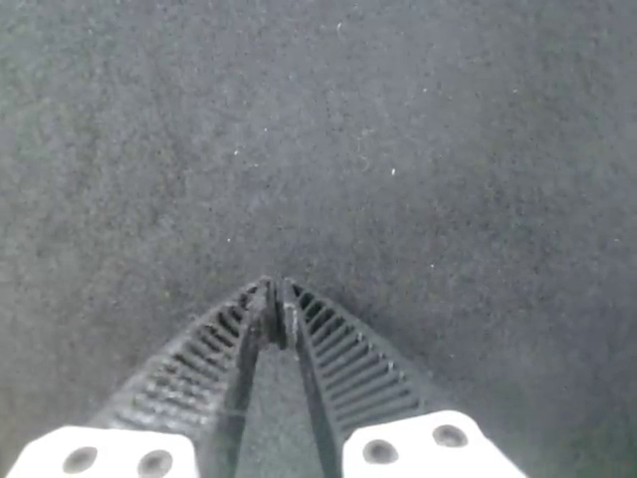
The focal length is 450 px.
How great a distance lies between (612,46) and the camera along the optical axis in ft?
0.458

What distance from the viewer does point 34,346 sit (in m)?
0.140

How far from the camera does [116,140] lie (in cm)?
14.1

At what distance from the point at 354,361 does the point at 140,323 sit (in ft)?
0.249

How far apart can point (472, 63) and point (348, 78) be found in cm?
3.8

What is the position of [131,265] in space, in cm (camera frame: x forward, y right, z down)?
(14.0, -5.6, 1.0)

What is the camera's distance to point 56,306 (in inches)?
5.53

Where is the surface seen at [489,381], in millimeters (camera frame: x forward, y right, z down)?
(138, 54, 46)

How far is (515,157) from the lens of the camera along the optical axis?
13.9cm

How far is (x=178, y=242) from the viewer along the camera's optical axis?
14.0 cm

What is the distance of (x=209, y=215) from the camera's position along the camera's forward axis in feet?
0.459

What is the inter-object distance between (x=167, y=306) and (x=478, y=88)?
117mm

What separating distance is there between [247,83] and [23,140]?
0.072 m

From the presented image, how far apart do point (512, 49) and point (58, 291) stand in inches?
6.25

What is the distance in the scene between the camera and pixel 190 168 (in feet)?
0.460

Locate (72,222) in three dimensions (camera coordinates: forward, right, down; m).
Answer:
(0.141, -0.074, -0.003)

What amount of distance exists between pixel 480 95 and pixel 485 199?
0.032 metres

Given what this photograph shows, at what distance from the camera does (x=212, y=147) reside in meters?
0.140
